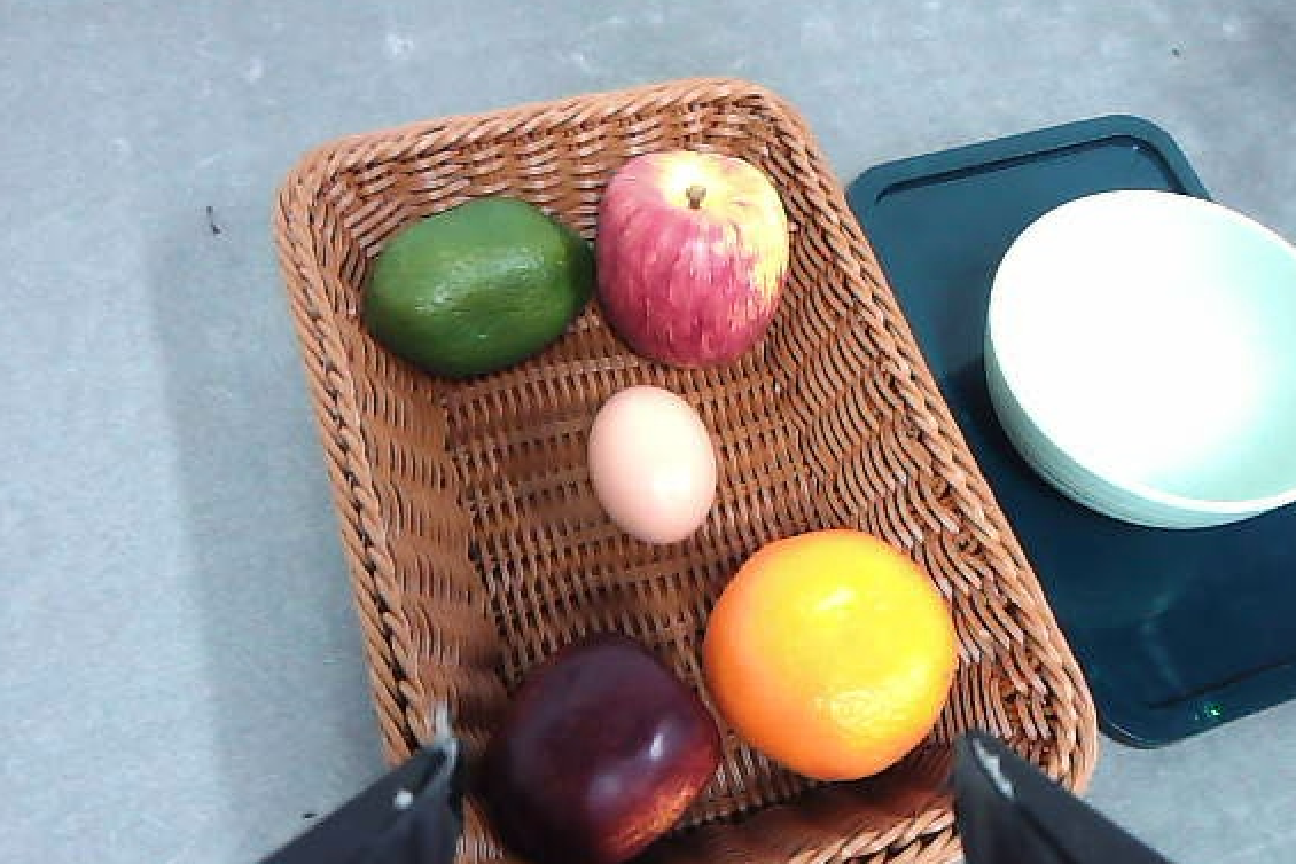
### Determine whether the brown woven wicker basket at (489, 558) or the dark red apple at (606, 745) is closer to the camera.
The dark red apple.

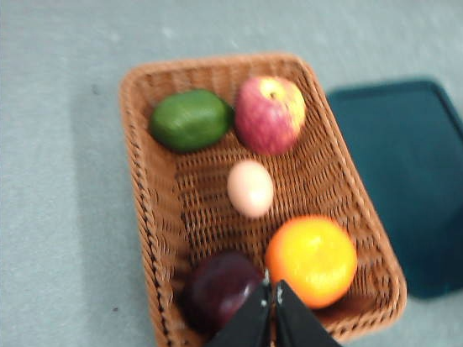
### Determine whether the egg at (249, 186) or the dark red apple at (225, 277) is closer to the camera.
The dark red apple.

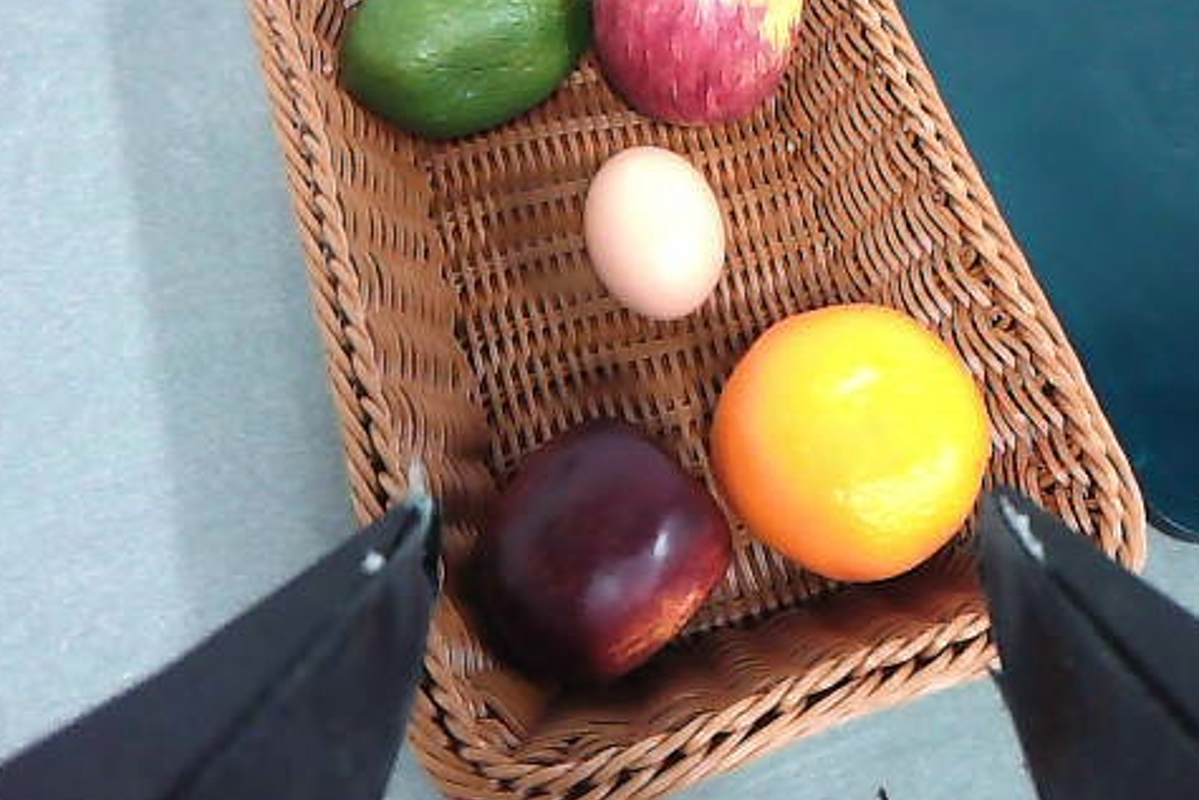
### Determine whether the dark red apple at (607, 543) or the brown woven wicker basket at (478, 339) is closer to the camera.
The dark red apple.

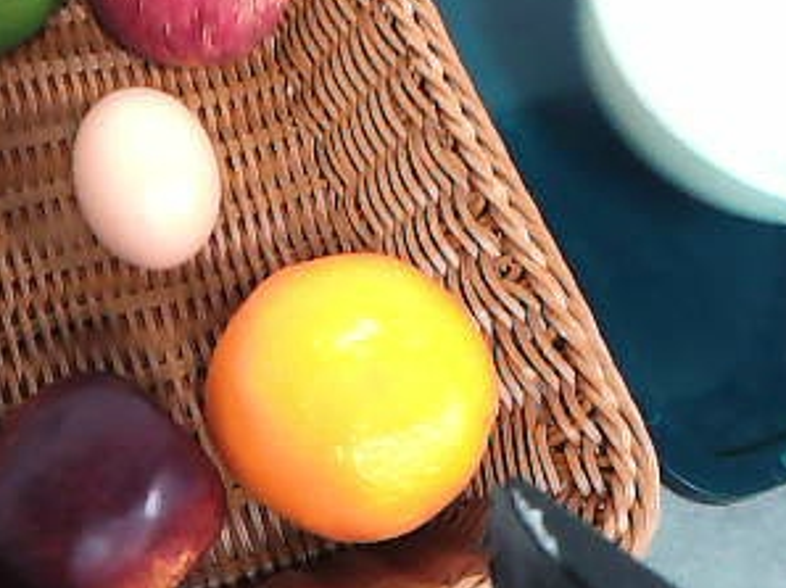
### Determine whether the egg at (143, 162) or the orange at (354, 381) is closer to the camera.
The orange.

